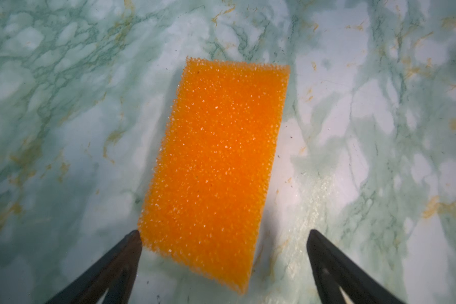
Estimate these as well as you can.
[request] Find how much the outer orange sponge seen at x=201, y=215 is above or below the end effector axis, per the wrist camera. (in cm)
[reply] 0.7 centimetres up
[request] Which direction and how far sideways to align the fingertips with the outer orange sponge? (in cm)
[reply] 1.2 centimetres left
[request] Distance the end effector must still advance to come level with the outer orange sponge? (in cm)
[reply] About 0.9 centimetres
